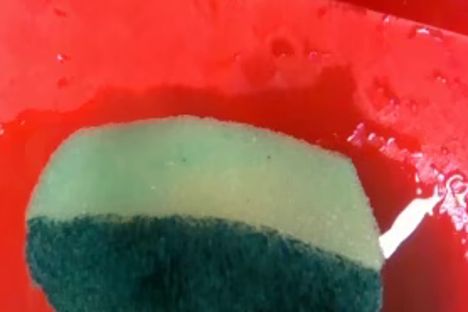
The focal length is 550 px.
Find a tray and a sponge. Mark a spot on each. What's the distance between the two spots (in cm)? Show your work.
Tray: at (61, 0), depth ≈ 17.6 cm
Sponge: at (204, 248), depth ≈ 8.2 cm
Offset across the image ≈ 7.8 cm
Depth offset = 17.6 - 8.2 = 9.4 cm
Straight-line distance = sqrt(offset across the image^2 + depth offset^2) = sqrt(7.8^2 + 9.4^2) = 12.2 cm
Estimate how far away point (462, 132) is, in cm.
22.5
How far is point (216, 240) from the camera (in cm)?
8.2
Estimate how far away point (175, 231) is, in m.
0.081
